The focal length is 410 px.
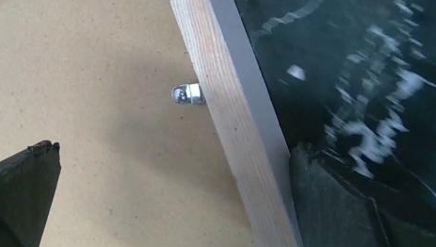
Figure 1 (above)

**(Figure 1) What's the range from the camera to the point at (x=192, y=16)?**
5.8 inches, roughly.

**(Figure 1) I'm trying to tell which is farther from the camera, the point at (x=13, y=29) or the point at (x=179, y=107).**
The point at (x=13, y=29) is further.

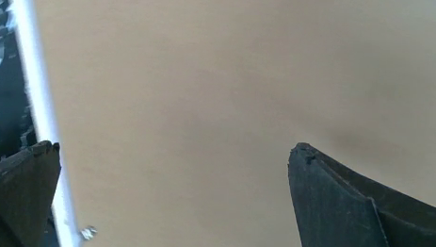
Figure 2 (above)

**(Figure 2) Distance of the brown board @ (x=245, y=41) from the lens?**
The camera is 9.6 inches from the brown board @ (x=245, y=41).

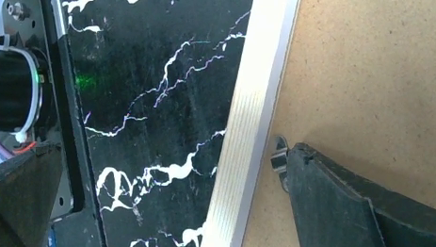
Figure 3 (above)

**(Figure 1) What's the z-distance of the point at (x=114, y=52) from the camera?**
Its depth is about 6.9 inches.

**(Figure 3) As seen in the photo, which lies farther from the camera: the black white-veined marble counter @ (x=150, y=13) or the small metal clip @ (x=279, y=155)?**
Probably the black white-veined marble counter.

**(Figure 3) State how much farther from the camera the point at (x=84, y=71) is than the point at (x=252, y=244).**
Around 3.9 inches, I think.

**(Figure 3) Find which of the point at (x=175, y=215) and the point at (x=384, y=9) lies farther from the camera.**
The point at (x=175, y=215) is further away.

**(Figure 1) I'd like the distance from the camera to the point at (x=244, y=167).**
I'd estimate 5.9 inches.

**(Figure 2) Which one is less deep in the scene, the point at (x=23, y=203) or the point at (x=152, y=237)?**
The point at (x=23, y=203) is closest.

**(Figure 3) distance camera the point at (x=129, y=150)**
Roughly 9.5 inches from the viewpoint.

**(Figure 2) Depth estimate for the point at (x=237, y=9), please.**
9.5 inches.

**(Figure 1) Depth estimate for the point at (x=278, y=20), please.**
It's 5.9 inches away.

